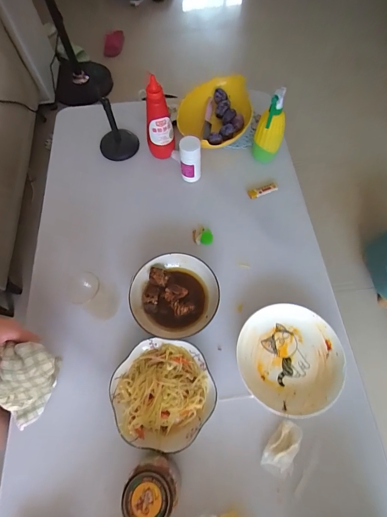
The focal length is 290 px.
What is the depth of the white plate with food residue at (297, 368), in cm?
57.1
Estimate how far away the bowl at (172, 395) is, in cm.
54.6
